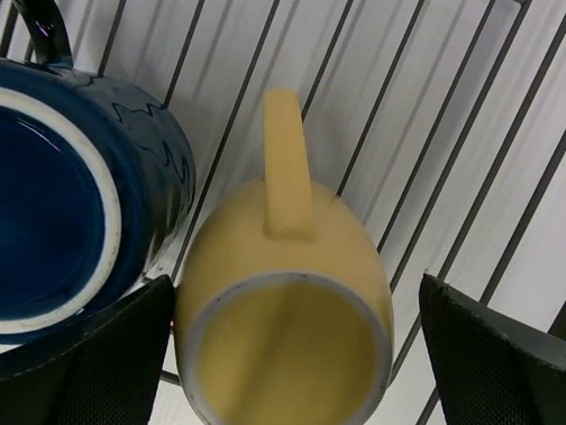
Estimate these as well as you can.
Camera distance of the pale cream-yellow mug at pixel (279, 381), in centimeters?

11.6 centimeters or so.

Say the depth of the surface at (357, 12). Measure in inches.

Roughly 8.5 inches.

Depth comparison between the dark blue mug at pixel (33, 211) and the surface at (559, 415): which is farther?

I think the dark blue mug at pixel (33, 211).

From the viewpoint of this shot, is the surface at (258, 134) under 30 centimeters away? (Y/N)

Y.

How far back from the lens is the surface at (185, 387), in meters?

Looks like 0.118 meters.

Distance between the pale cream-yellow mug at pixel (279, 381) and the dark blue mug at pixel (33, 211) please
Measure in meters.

About 0.083 meters apart.

